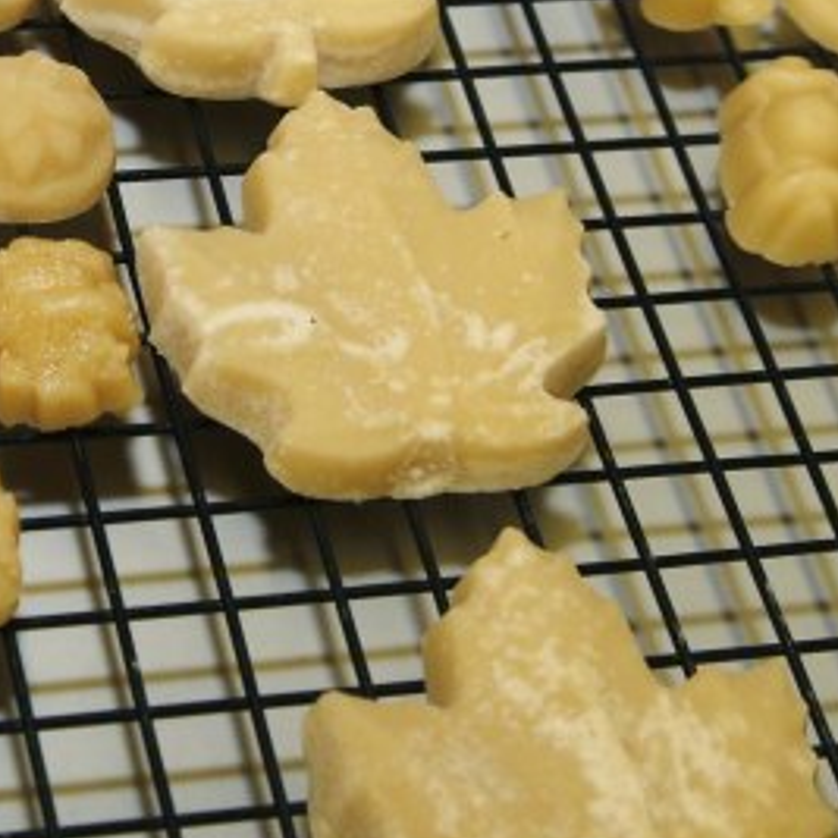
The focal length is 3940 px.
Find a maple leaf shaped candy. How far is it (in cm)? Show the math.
Location: (381, 321)
Edge pixels: (142, 240), (575, 384)
Size in pixels = √((575 - 142)² + (384 - 240)²) = 456 px
Physical size ≈ 5.7 cm
Depth = focal length · physical size / size in pixels = 3940 · 5.7 / 456 = 49.2 cm
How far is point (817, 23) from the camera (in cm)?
54.9
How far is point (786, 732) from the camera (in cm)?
47.1
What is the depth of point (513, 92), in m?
0.55
